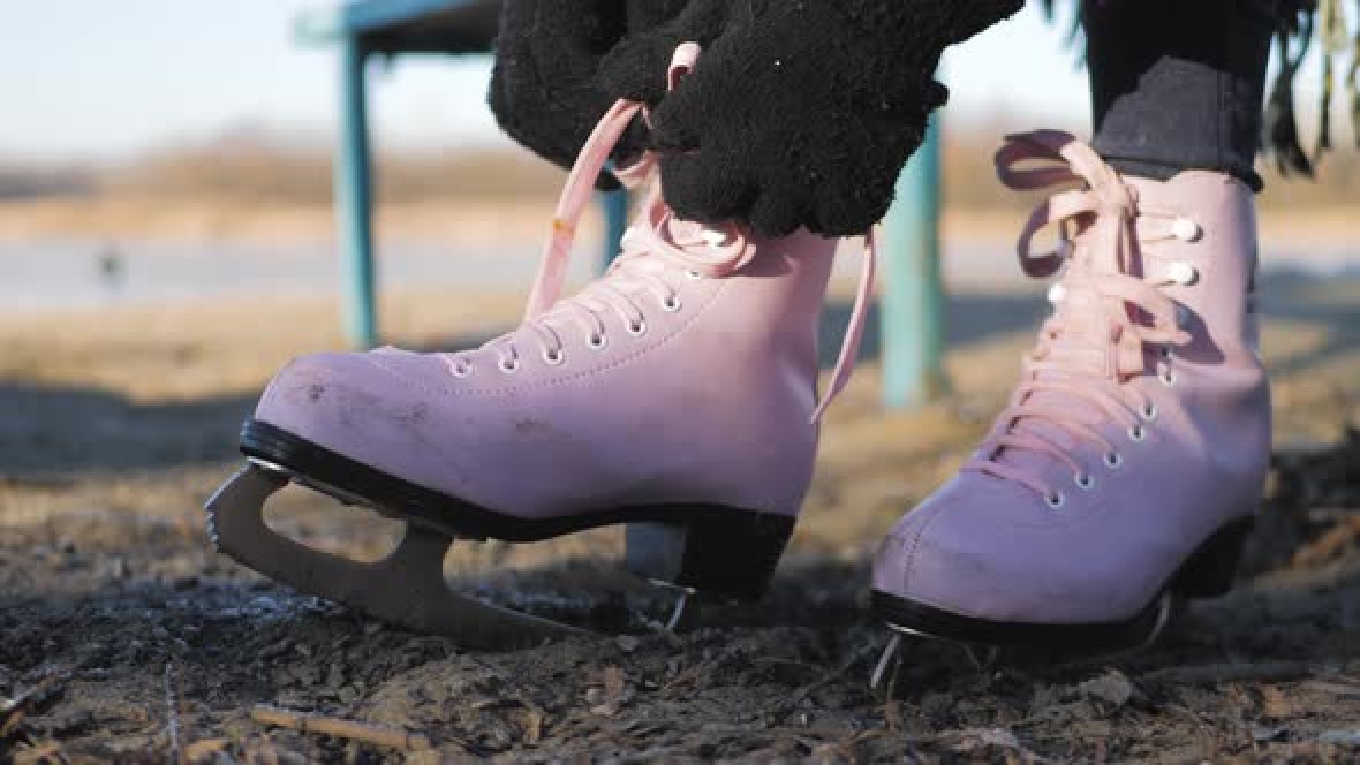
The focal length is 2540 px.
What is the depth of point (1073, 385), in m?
1.14
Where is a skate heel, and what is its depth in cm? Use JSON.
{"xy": [711, 551], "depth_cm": 112.9}
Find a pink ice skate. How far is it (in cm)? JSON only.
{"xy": [568, 420], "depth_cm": 108.9}
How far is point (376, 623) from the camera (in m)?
1.08
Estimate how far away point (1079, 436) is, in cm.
112.4
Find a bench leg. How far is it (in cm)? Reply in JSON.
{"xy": [356, 199], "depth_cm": 311.0}
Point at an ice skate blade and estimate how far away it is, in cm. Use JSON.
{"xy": [367, 584], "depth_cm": 105.9}
